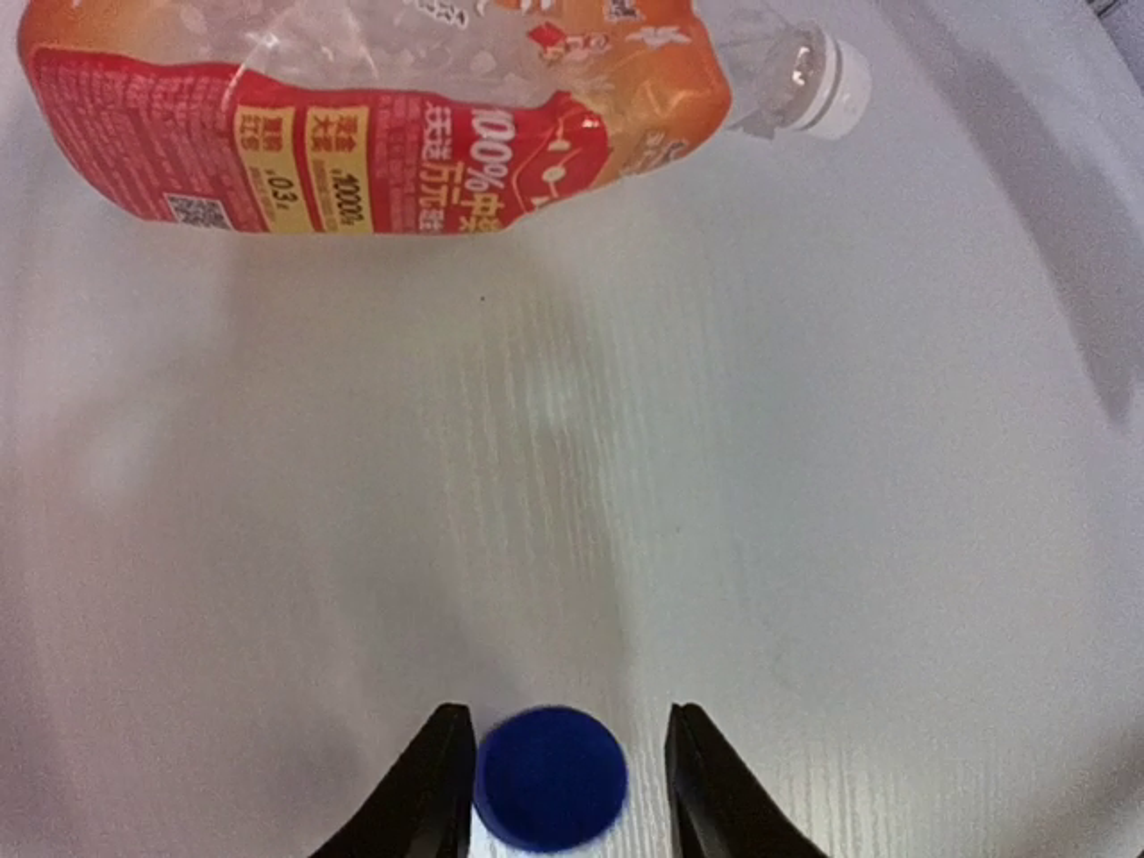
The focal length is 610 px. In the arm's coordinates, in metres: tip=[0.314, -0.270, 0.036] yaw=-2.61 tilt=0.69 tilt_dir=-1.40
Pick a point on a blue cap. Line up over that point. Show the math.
Blue cap: at (549, 794)
Going straight down, the gripper lands at: (569, 734)
Error right in the picture ≈ -0.004 m
Error up in the picture ≈ -0.009 m
Picture right, in the arm's axes = (cos(yaw), sin(yaw)) = (cos(-2.61), sin(-2.61)) = (-0.862, -0.507)
Picture up, in the arm's axes = (-sin(yaw), cos(yaw)) = (0.507, -0.862)
Move = error right × picture right + error up × picture up = -0.004 × (-0.862, -0.507) + (-0.009) × (0.507, -0.862) = (-0.001, 0.010) m
New position = tip + move = (0.314, -0.270) + (-0.001, 0.010) = (0.313, -0.260) m
Distance to move = √((-0.001)² + 0.010²) = 0.010 m
Lined up before the move (within 0.02 m)? 0.010 < 0.02, so yes
